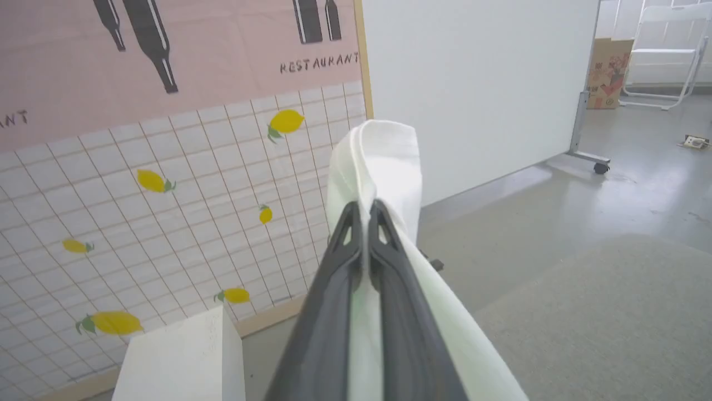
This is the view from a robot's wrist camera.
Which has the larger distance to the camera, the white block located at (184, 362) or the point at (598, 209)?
The point at (598, 209).
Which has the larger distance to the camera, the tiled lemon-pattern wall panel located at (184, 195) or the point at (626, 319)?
The tiled lemon-pattern wall panel located at (184, 195).
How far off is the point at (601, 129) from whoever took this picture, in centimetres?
About 168.2 cm.
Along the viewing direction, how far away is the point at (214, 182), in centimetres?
About 54.7 cm.
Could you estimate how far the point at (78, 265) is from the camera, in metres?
About 0.506 m.
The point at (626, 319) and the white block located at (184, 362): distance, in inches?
About 29.0 in.
